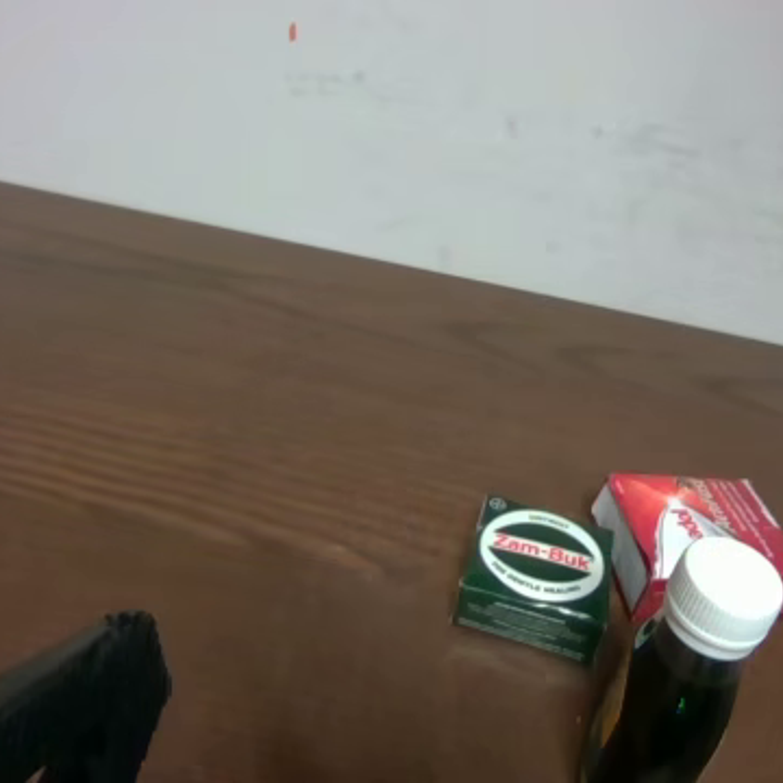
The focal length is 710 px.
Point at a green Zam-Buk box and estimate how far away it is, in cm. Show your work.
Pixel: (536, 577)
Edge pixels: (471, 558), (608, 600)
Size in pixels = sqrt((608 - 471)^2 + (600 - 558)^2) = 143 px
Physical size ≈ 6.0 cm
Depth = focal length * physical size / size in pixels = 710 * 6.0 / 143 = 29.8 cm
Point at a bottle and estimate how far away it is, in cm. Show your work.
Pixel: (662, 716)
Edge pixels: (633, 647), (734, 698)
Size in pixels = sqrt((734 - 633)^2 + (698 - 647)^2) = 113 px
Physical size ≈ 3.1 cm
Depth = focal length * physical size / size in pixels = 710 * 3.1 / 113 = 19.5 cm
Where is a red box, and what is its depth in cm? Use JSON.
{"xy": [657, 510], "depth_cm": 33.5}
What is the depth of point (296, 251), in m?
0.59
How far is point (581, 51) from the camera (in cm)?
50.6
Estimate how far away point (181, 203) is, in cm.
59.7
